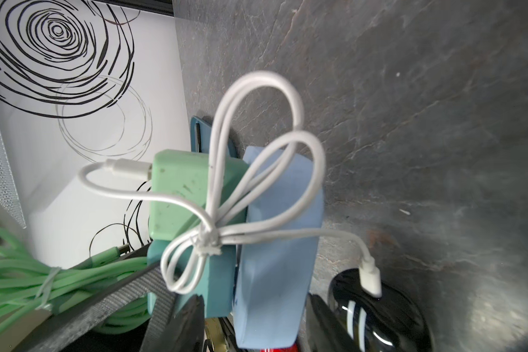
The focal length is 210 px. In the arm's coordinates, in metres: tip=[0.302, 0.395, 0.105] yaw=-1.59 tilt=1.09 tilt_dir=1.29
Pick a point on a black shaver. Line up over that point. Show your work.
Black shaver: at (392, 323)
Where the gripper would land: (380, 252)
Error right in the picture ≈ 0.023 m
Error up in the picture ≈ -0.022 m
Picture right, in the arm's axes = (cos(yaw), sin(yaw)) = (cos(-1.59), sin(-1.59)) = (-0.019, -1.000)
Picture up, in the arm's axes = (-sin(yaw), cos(yaw)) = (1.000, -0.019)
Move = error right × picture right + error up × picture up = 0.023 × (-0.019, -1.000) + (-0.022) × (1.000, -0.019) = (-0.022, -0.023) m
Goal = tip + move = (0.302, 0.395) + (-0.022, -0.023) = (0.280, 0.372) m
Length of the move = √((-0.022)² + (-0.023)²) = 0.032 m
Lined up before the move (within 0.02 m)? 0.032 ≥ 0.02, so no
